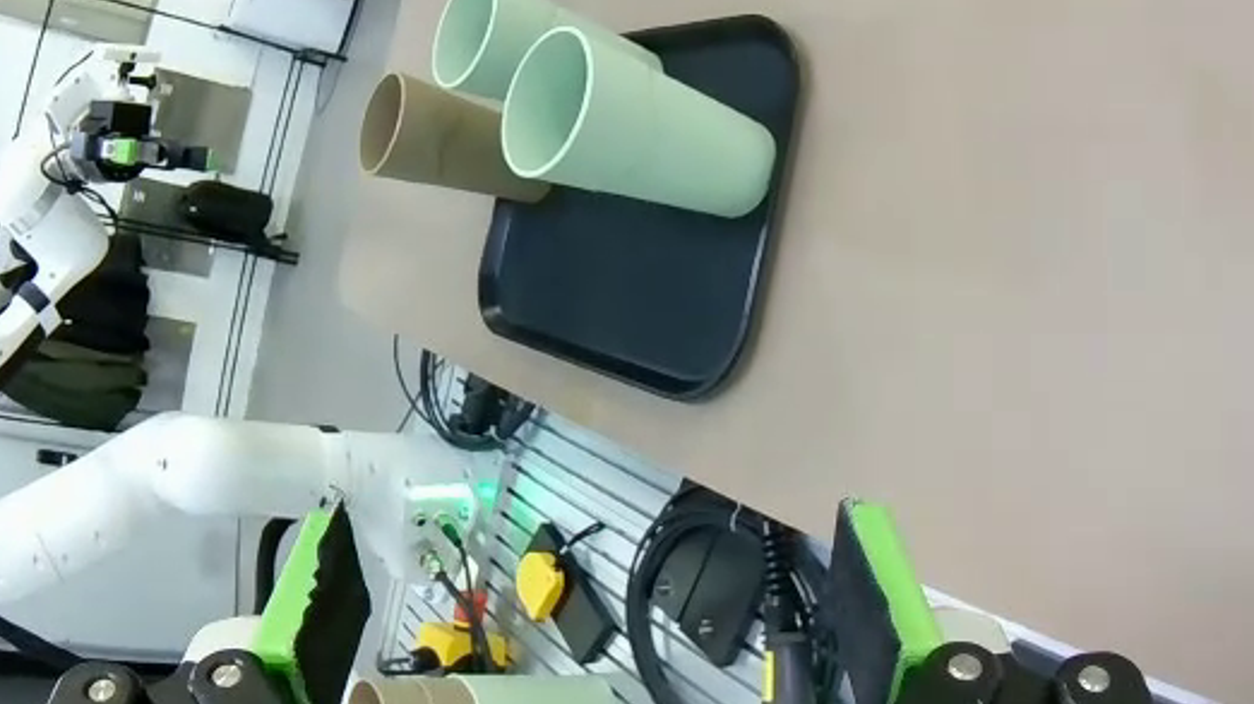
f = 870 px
> Moving the tray at pixel (635, 291) horizontally to reach the tan cup at pixel (428, 135): right or left?
A: right B: left
B: left
> Is the tan cup at pixel (428, 135) supposed to come closer to the camera or go farther from the camera to get to the mint cup at pixel (599, 123)?
A: farther B: closer
B: closer
> Based on the image, is the mint cup at pixel (599, 123) less than 3.9 centimetres across?
A: No B: Yes
A: No
